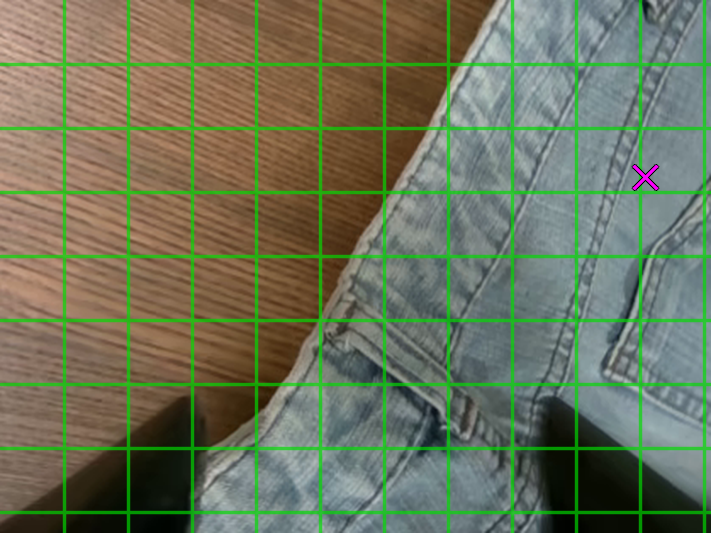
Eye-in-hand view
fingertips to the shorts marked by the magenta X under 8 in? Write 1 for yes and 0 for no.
1
